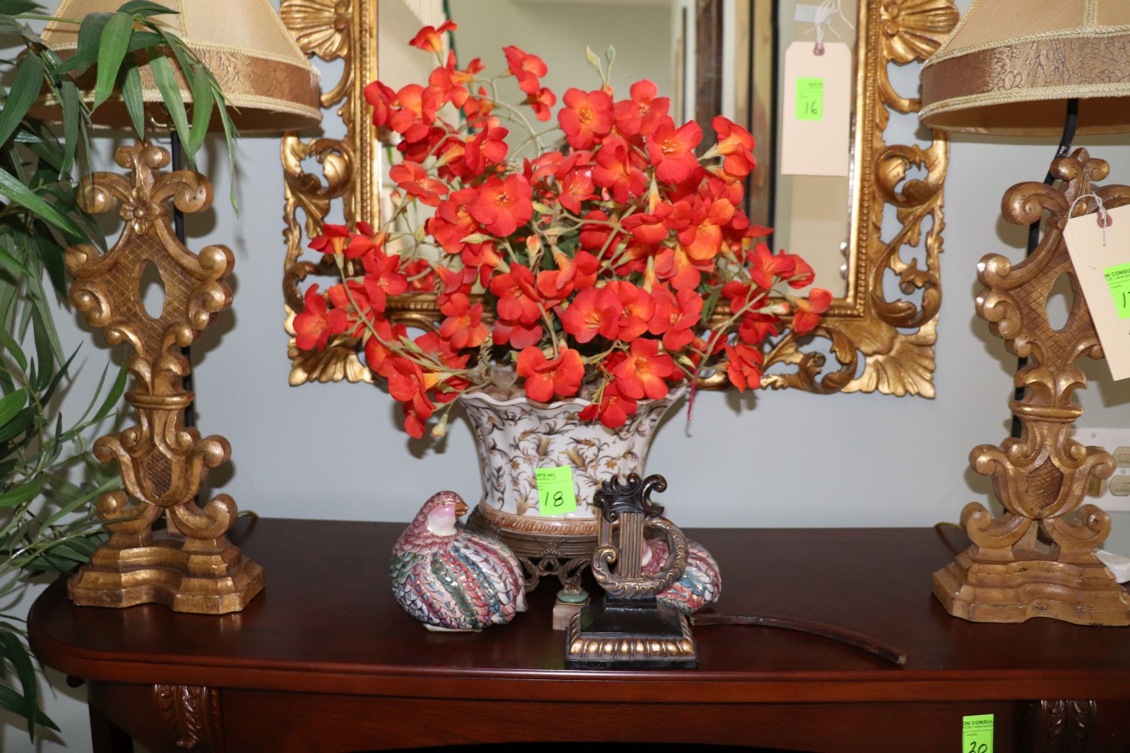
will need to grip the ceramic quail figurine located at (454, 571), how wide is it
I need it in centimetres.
Maybe 11.7 cm.

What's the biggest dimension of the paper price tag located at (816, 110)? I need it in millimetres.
144 mm or so.

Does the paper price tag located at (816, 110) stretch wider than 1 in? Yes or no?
Yes

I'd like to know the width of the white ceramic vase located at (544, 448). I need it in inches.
Just about 8.0 in.

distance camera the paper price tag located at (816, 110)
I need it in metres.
The camera is 1.278 m from the paper price tag located at (816, 110).

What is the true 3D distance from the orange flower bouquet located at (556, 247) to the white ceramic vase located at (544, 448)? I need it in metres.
Straight line: 0.197 m.

